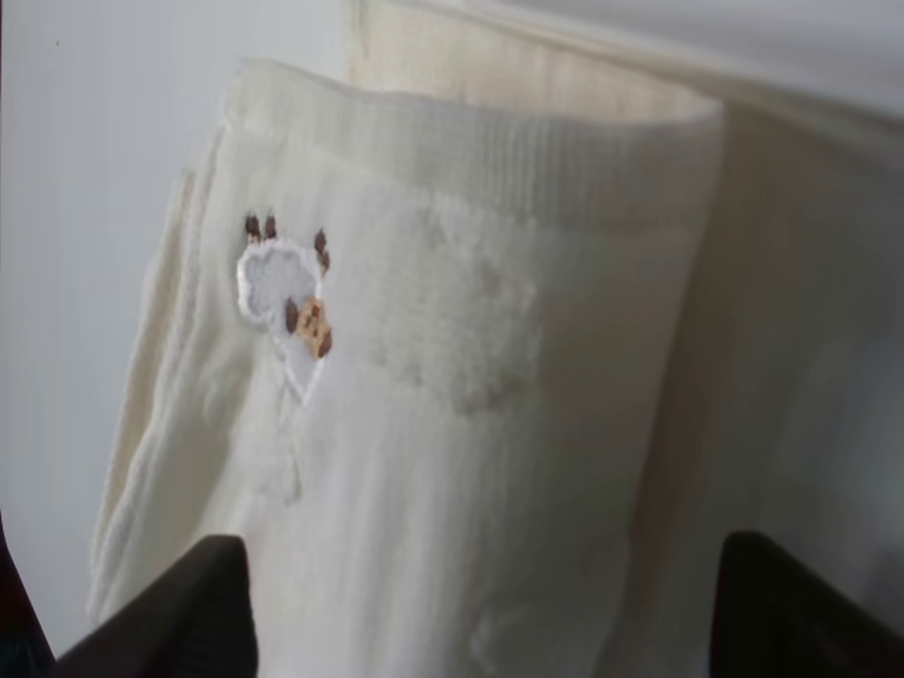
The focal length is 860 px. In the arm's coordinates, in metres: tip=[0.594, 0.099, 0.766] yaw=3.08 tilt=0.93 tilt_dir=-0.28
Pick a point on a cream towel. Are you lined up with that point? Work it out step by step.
Cream towel: pixel (466, 425)
Where the gripper would land if it went straight down: (472, 555)
Offset right in the picture ~ 0.000 m
Offset up in the picture ~ 0.019 m
Picture right, in the arm's axes = (cos(yaw), sin(yaw)) = (cos(3.08), sin(3.08)) = (-0.998, 0.062)
Picture up, in the arm's axes = (-sin(yaw), cos(yaw)) = (-0.062, -0.998)
Move = offset right * picture right + offset up * picture up = 0.000 * (-0.998, 0.062) + 0.019 * (-0.062, -0.998) = (-0.001, -0.019) m
Goal = tip + move = (0.594, 0.099) + (-0.001, -0.019) = (0.593, 0.080) m
Length of the move = sqrt((-0.001)**2 + (-0.019)**2) = 0.019 m
Lined up (within 0.02 m)? 0.019 < 0.02, so yes
